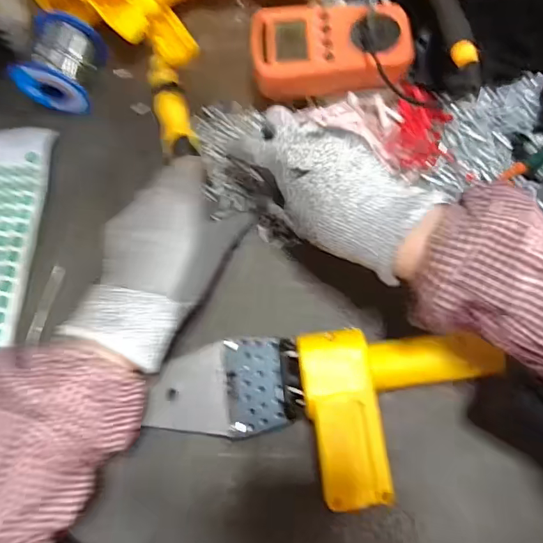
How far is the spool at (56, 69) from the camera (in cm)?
42.4
